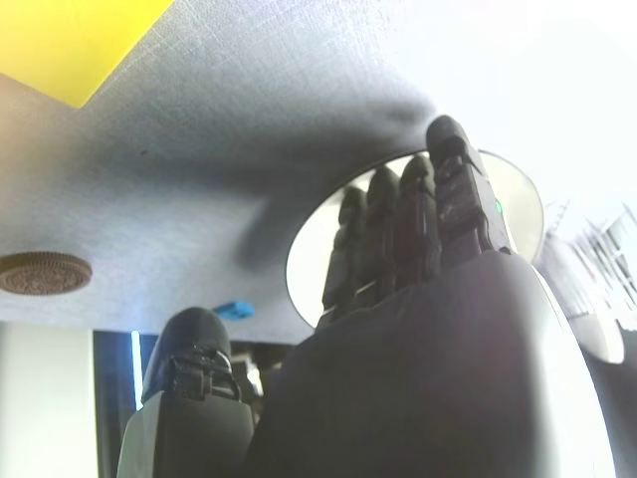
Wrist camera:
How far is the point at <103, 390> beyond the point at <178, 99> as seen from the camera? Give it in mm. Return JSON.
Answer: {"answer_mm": 364}
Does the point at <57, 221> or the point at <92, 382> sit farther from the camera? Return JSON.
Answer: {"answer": "point at <92, 382>"}
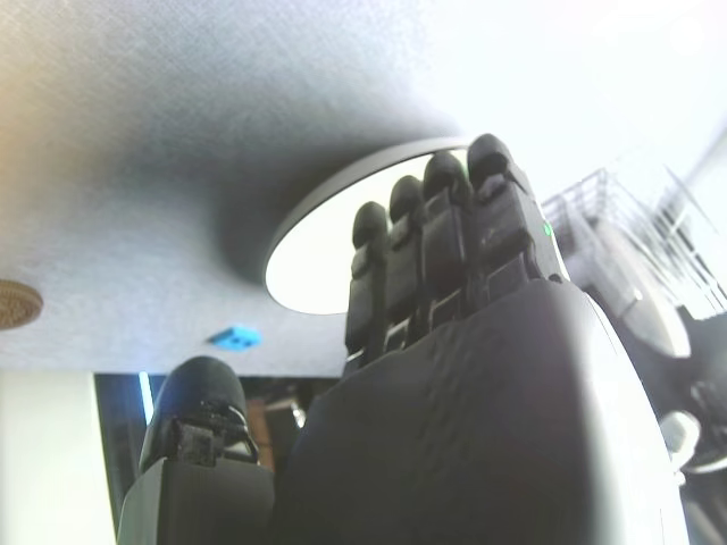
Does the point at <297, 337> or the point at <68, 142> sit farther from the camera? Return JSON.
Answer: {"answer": "point at <297, 337>"}
